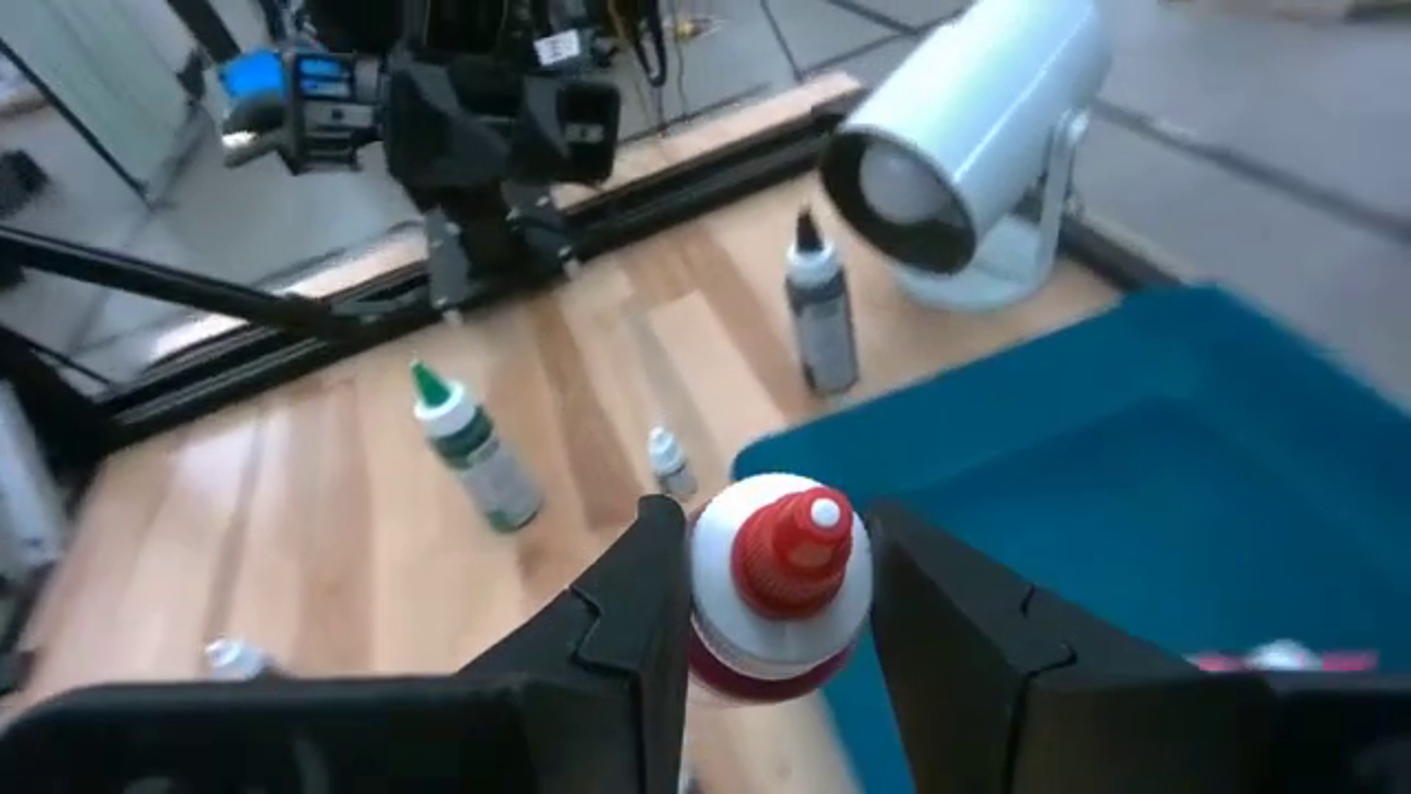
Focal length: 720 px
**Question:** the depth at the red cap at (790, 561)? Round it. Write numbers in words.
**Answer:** nine centimetres

